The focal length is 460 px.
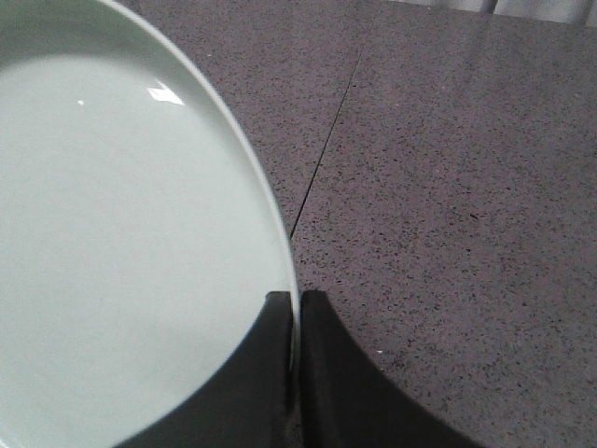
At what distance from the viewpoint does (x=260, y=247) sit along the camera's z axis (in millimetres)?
133

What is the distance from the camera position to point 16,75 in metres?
0.153

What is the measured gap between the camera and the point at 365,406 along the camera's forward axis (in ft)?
0.222

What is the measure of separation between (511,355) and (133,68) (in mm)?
262

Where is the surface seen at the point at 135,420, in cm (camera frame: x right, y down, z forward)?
(-4.9, 6.8, 14.4)

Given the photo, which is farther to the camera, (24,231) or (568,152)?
(568,152)

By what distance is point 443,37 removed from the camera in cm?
56.8

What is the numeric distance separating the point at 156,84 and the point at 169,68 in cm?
1.0

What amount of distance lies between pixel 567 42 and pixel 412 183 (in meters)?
0.348

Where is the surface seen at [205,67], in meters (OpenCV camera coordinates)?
(-0.093, -0.144, 0.487)

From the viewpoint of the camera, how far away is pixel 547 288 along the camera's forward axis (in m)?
0.311

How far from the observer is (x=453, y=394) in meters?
0.259

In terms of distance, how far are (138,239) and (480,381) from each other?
21.8 centimetres

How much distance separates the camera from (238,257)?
0.135 m

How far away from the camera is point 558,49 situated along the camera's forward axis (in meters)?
0.551

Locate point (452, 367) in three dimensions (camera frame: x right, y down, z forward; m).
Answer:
(0.094, 0.096, 0.271)

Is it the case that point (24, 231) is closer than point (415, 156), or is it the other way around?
point (24, 231)

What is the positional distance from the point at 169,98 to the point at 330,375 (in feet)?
0.322

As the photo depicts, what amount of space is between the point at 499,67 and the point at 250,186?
0.481 metres

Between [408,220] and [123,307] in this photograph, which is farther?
[408,220]

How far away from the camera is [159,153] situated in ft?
0.465

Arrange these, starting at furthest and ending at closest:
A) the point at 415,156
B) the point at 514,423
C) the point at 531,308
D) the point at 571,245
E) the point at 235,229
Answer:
the point at 415,156, the point at 571,245, the point at 531,308, the point at 514,423, the point at 235,229

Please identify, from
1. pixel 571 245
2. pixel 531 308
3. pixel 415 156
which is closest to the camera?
pixel 531 308
